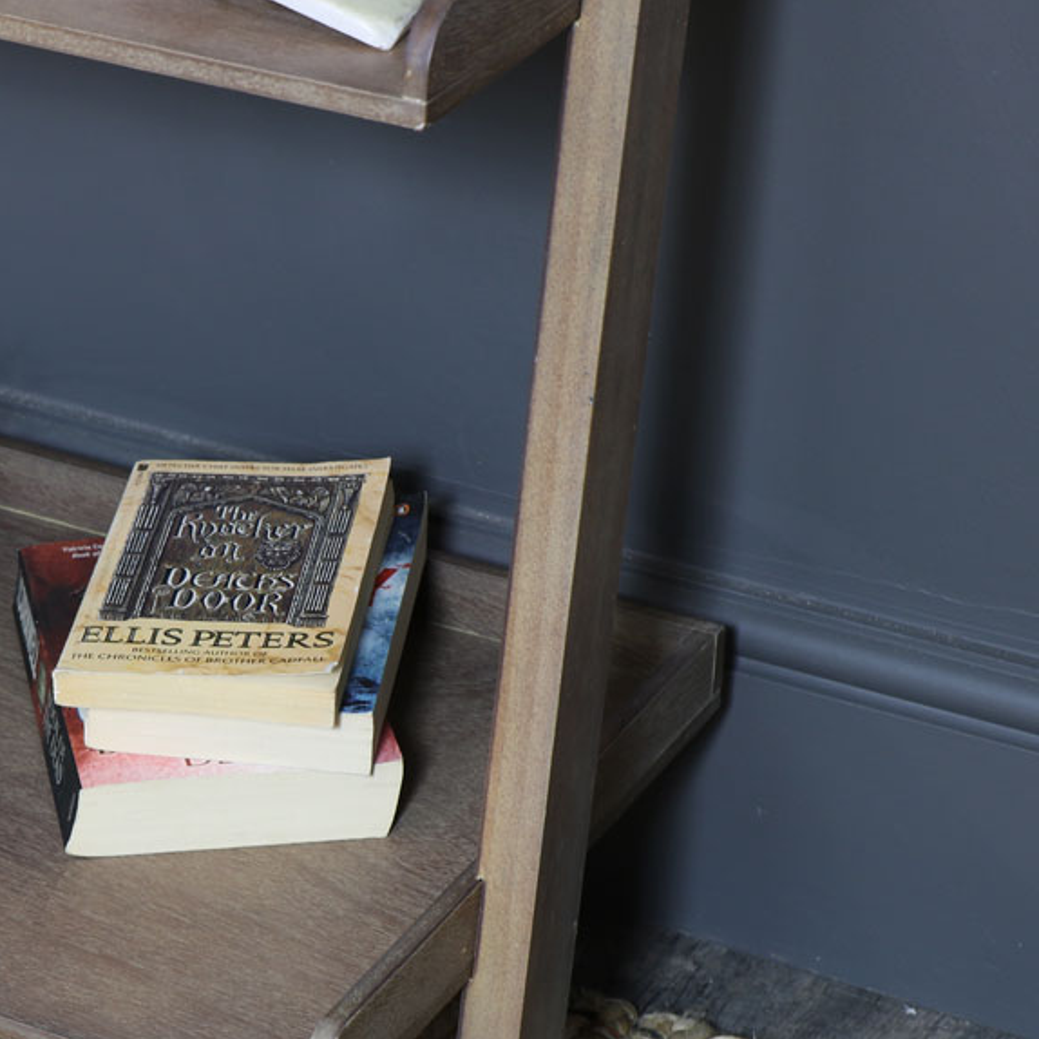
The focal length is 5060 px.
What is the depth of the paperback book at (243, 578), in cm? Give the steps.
Endpoints: (57, 701), (389, 462)
Actual size ≈ 16.6 cm
Size in pixels = √((389 − 57)² + (701 − 462)²) = 409 px
Distance from the camera = focal length × actual size / size in pixels = 5060 × 16.6 / 409 = 205.4 cm
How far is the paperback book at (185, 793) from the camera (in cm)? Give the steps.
Endpoints: (40, 744), (398, 744)
Actual size ≈ 14.4 cm
Size in pixels = 398 − 40 = 358 px
Distance from the camera = focal length × actual size / size in pixels = 5060 × 14.4 / 358 = 203.5 cm
